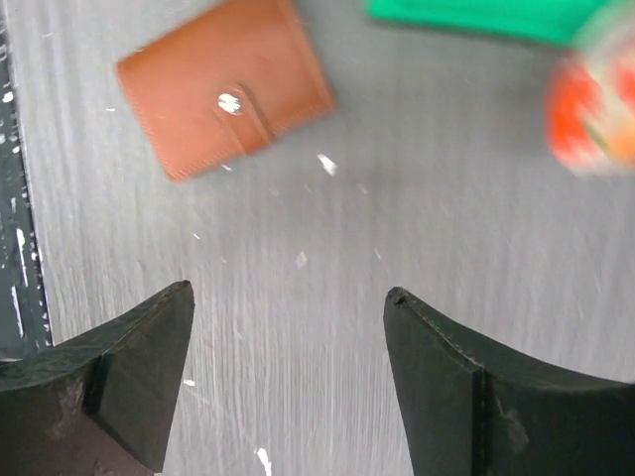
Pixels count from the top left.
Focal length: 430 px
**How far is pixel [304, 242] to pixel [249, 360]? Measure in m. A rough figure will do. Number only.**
0.10

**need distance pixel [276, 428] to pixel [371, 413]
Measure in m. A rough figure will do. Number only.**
0.07

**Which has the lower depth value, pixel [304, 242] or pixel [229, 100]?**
pixel [229, 100]

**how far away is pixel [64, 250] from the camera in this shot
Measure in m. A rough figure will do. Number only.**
0.28

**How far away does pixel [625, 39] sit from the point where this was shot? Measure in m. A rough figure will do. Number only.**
0.16

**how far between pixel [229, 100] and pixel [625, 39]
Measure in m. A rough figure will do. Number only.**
0.18

